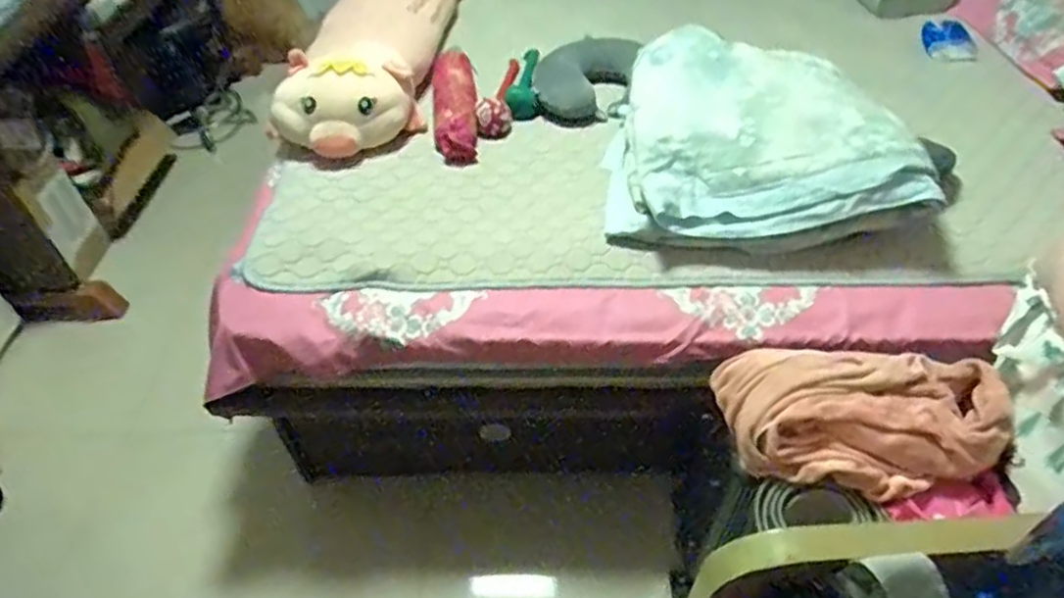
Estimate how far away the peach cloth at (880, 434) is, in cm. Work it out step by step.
Endpoints: (714, 402), (1013, 413)
Real size: about 41.2 cm
Apparent size = sqrt((1013 - 714)^2 + (413 - 402)^2) = 299 px
Focal length: about 660 px
Distance = focal length * real size / apparent size = 660 * 41.2 / 299 = 90.9 cm
